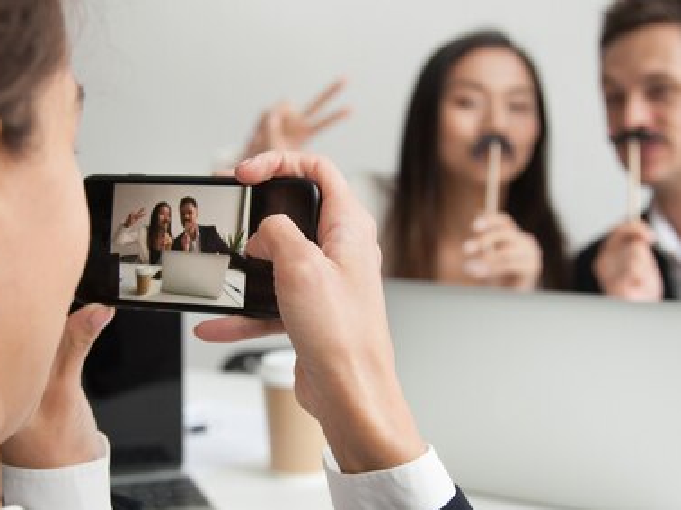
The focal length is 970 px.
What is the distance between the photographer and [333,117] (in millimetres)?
2356

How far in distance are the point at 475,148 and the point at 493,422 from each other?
4.66 feet

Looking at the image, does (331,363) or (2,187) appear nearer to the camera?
(2,187)

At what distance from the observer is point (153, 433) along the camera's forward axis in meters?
1.13

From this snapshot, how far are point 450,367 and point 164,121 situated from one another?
2.02 m

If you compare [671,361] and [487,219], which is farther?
[487,219]

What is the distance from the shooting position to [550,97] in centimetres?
239

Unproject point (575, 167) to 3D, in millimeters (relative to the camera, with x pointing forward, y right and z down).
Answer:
(2389, 580, -215)

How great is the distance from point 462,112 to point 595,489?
1538mm

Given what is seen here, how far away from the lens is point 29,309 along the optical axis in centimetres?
47

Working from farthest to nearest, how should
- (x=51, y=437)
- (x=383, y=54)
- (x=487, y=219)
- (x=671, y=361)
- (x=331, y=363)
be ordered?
1. (x=383, y=54)
2. (x=487, y=219)
3. (x=671, y=361)
4. (x=51, y=437)
5. (x=331, y=363)

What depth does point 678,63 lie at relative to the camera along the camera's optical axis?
2141mm

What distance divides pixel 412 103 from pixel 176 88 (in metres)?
0.78

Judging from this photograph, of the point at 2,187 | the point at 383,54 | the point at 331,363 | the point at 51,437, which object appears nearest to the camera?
the point at 2,187

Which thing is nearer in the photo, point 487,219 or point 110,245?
point 110,245

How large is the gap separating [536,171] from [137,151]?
124cm

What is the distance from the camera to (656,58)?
7.06ft

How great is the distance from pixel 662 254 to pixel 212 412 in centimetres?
118

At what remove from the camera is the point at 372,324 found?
62 centimetres

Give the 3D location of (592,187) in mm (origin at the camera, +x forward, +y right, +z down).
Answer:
(2380, 617, -165)

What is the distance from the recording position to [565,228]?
241 cm

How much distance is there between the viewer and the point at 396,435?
1.97 feet

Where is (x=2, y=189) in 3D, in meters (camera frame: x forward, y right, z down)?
(0.44, -0.16, -0.03)
